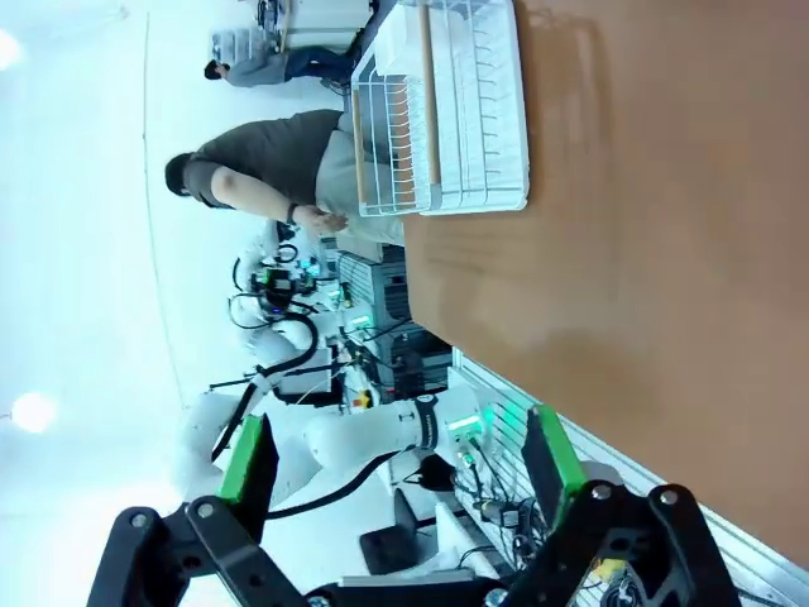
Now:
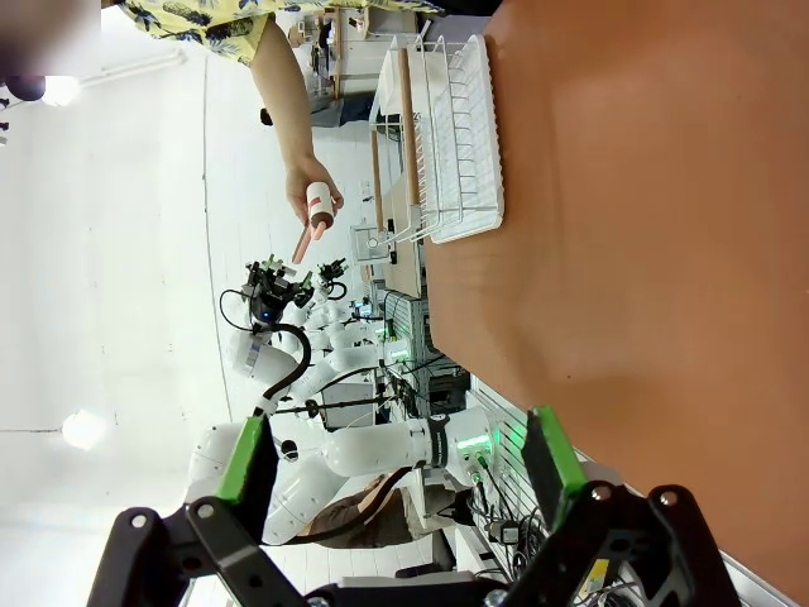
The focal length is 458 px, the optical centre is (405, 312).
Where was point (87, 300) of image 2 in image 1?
[28, 273]
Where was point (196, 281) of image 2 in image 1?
[138, 246]
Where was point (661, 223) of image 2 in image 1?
[748, 238]
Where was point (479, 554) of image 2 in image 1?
[465, 531]
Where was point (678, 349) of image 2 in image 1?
[754, 368]
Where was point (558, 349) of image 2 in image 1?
[593, 346]
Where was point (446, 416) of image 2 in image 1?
[434, 397]
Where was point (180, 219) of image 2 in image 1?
[120, 182]
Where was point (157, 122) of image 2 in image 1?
[96, 81]
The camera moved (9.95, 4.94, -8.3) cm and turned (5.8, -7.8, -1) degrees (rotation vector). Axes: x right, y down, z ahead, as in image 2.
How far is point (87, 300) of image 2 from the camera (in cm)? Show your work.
Match in image 1: (28, 273)
Lens distortion: too large to triangulate
Depth ≈ 379.9 cm
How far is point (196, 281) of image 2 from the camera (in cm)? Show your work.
Match in image 1: (138, 246)
Lens distortion: too large to triangulate
Depth ≈ 403.8 cm
